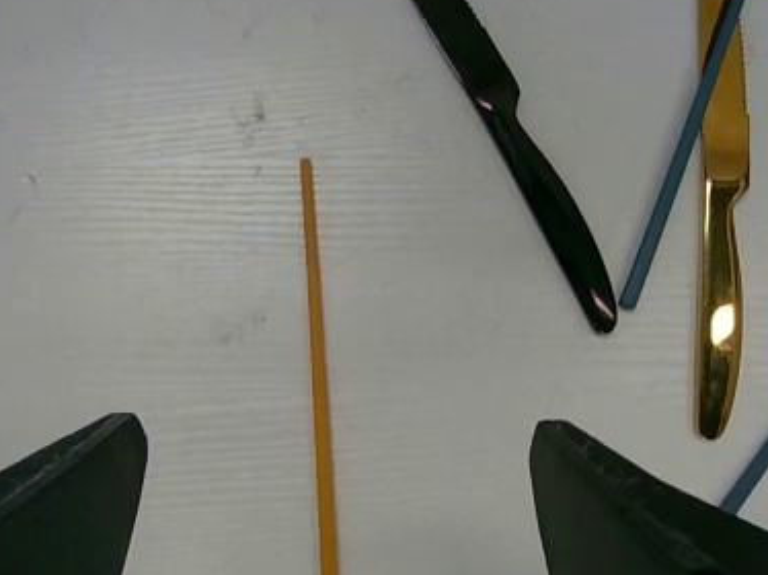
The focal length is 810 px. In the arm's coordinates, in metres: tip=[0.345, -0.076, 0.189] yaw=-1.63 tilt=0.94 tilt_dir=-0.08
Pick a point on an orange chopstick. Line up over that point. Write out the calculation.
Orange chopstick: pixel (317, 391)
Where the gripper would land: (338, 411)
Error right in the picture ≈ -0.009 m
Error up in the picture ≈ 0.009 m
Picture right, in the arm's axes = (cos(yaw), sin(yaw)) = (cos(-1.63), sin(-1.63)) = (-0.059, -0.998)
Picture up, in the arm's axes = (-sin(yaw), cos(yaw)) = (0.998, -0.059)
Move = error right × picture right + error up × picture up = -0.009 × (-0.059, -0.998) + 0.009 × (0.998, -0.059) = (0.010, 0.008) m
Target = tip + move = (0.345, -0.076) + (0.010, 0.008) = (0.355, -0.068) m
Distance to move = √(0.010² + 0.008²) = 0.013 m
Lined up to begin with (within 0.02 m)? 0.013 < 0.02, so yes
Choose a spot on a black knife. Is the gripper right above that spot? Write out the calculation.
Black knife: pixel (481, 89)
Where the gripper would land: (338, 411)
Error right in the picture ≈ 0.056 m
Error up in the picture ≈ 0.129 m
Picture right, in the arm's axes = (cos(yaw), sin(yaw)) = (cos(-1.63), sin(-1.63)) = (-0.059, -0.998)
Picture up, in the arm's axes = (-sin(yaw), cos(yaw)) = (0.998, -0.059)
Move = error right × picture right + error up × picture up = 0.056 × (-0.059, -0.998) + 0.129 × (0.998, -0.059) = (0.125, -0.063) m
Target = tip + move = (0.345, -0.076) + (0.125, -0.063) = (0.470, -0.139) m
Distance to move = √(0.125² + (-0.063)²) = 0.140 m
Lined up (within 0.02 m)? 0.140 ≥ 0.02, so no
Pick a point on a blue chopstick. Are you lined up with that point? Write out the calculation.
Blue chopstick: pixel (707, 85)
Where the gripper would land: (338, 411)
Error right in the picture ≈ 0.147 m
Error up in the picture ≈ 0.132 m
Picture right, in the arm's axes = (cos(yaw), sin(yaw)) = (cos(-1.63), sin(-1.63)) = (-0.059, -0.998)
Picture up, in the arm's axes = (-sin(yaw), cos(yaw)) = (0.998, -0.059)
Move = error right × picture right + error up × picture up = 0.147 × (-0.059, -0.998) + 0.132 × (0.998, -0.059) = (0.123, -0.154) m
Target = tip + move = (0.345, -0.076) + (0.123, -0.154) = (0.468, -0.230) m
Distance to move = √(0.123² + (-0.154)²) = 0.197 m
Lined up (within 0.02 m)? 0.197 ≥ 0.02, so no
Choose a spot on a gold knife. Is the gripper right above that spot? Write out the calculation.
Gold knife: pixel (717, 167)
Where the gripper would land: (338, 411)
Error right in the picture ≈ 0.152 m
Error up in the picture ≈ 0.099 m
Picture right, in the arm's axes = (cos(yaw), sin(yaw)) = (cos(-1.63), sin(-1.63)) = (-0.059, -0.998)
Picture up, in the arm's axes = (-sin(yaw), cos(yaw)) = (0.998, -0.059)
Move = error right × picture right + error up × picture up = 0.152 × (-0.059, -0.998) + 0.099 × (0.998, -0.059) = (0.090, -0.158) m
Target = tip + move = (0.345, -0.076) + (0.090, -0.158) = (0.435, -0.234) m
Distance to move = √(0.090² + (-0.158)²) = 0.182 m
Lined up (within 0.02 m)? 0.182 ≥ 0.02, so no
